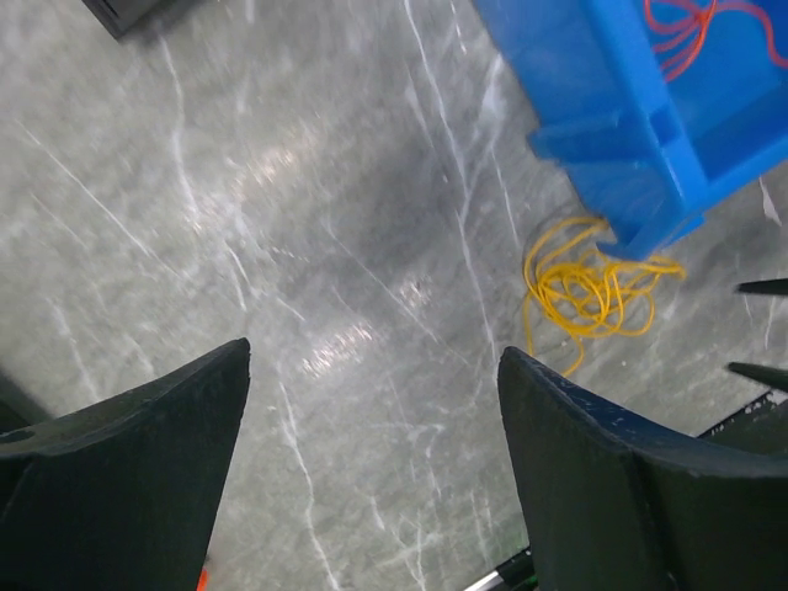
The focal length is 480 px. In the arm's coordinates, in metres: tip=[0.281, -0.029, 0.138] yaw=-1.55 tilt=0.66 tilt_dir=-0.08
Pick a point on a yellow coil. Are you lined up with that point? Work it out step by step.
Yellow coil: pixel (586, 294)
Going straight down, the gripper lands at: (365, 278)
Error right in the image ≈ 0.134 m
Error up in the image ≈ -0.012 m
Image right, in the arm's axes = (cos(yaw), sin(yaw)) = (cos(-1.55), sin(-1.55)) = (0.021, -1.000)
Image up, in the arm's axes = (-sin(yaw), cos(yaw)) = (1.000, 0.021)
Move = error right × image right + error up × image up = 0.134 × (0.021, -1.000) + (-0.012) × (1.000, 0.021) = (-0.009, -0.134) m
New position = tip + move = (0.281, -0.029) + (-0.009, -0.134) = (0.272, -0.163) m
Distance to move = √((-0.009)² + (-0.134)²) = 0.134 m
Lined up (within 0.02 m)? 0.134 ≥ 0.02, so no
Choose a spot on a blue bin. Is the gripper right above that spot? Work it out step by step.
Blue bin: pixel (653, 150)
Going straight down, the gripper lands at: (365, 278)
Error right in the image ≈ 0.095 m
Error up in the image ≈ 0.064 m
Image right, in the arm's axes = (cos(yaw), sin(yaw)) = (cos(-1.55), sin(-1.55)) = (0.021, -1.000)
Image up, in the arm's axes = (-sin(yaw), cos(yaw)) = (1.000, 0.021)
Move = error right × image right + error up × image up = 0.095 × (0.021, -1.000) + 0.064 × (1.000, 0.021) = (0.066, -0.094) m
New position = tip + move = (0.281, -0.029) + (0.066, -0.094) = (0.347, -0.123) m
Distance to move = √(0.066² + (-0.094)²) = 0.115 m
Lined up (within 0.02 m)? 0.115 ≥ 0.02, so no
